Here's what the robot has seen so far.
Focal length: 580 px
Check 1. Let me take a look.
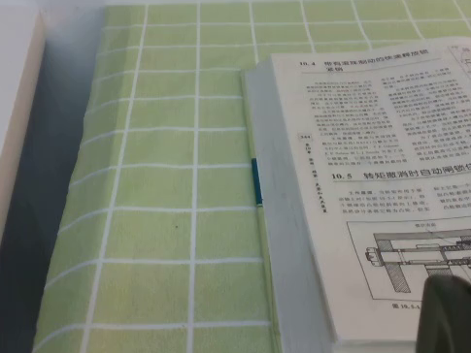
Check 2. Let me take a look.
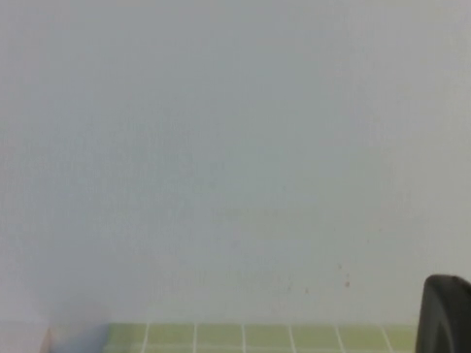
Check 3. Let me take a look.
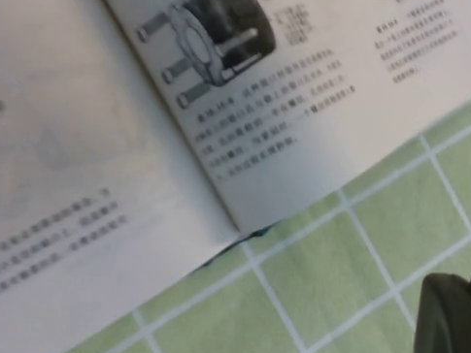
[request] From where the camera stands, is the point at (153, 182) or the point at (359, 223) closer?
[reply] the point at (153, 182)
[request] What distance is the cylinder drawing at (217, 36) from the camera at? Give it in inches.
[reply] 7.6 inches
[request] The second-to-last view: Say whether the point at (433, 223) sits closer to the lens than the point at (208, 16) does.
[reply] no
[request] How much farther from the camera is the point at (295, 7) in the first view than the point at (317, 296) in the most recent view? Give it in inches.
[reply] 14.3 inches
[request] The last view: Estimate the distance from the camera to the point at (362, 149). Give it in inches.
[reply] 8.0 inches
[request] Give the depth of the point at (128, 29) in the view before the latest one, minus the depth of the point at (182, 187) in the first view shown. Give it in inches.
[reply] 7.6 inches
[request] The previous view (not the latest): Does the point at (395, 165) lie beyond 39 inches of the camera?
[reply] no
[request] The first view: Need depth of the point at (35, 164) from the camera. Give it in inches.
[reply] 28.5 inches
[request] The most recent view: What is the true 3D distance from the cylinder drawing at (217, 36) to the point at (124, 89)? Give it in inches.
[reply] 1.4 inches
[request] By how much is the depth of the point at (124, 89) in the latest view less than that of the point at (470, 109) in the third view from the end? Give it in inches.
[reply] 7.6 inches
